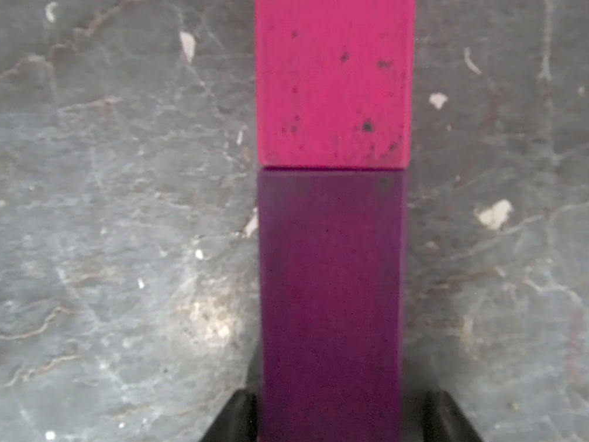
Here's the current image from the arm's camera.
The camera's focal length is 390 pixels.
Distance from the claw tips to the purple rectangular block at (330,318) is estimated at 0.031 m.
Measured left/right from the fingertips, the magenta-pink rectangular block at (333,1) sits 0.003 m to the left.
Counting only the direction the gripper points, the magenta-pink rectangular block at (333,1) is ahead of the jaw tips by 0.012 m.
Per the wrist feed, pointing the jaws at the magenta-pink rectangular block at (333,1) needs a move up.
